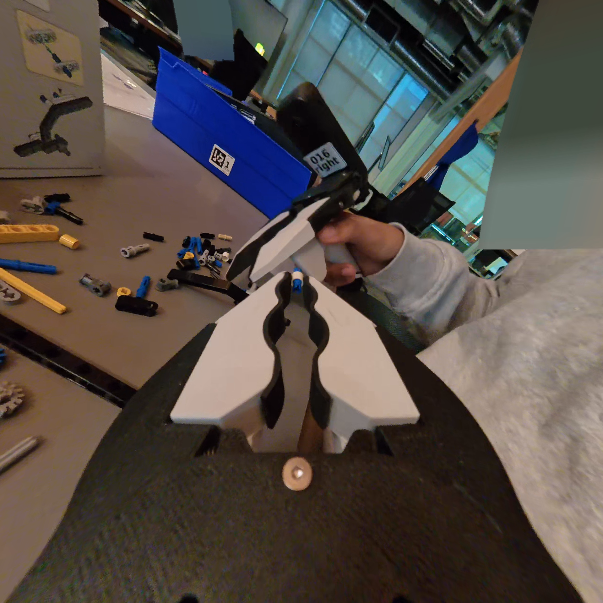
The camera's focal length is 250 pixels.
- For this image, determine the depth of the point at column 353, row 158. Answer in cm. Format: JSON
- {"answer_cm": 25.7}
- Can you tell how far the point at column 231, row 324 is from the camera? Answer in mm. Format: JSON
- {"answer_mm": 95}
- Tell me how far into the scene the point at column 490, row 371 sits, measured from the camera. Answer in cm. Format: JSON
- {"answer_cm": 21.1}
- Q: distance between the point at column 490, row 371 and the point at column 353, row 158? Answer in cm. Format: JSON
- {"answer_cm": 23.3}
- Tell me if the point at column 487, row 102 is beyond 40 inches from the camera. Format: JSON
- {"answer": true}
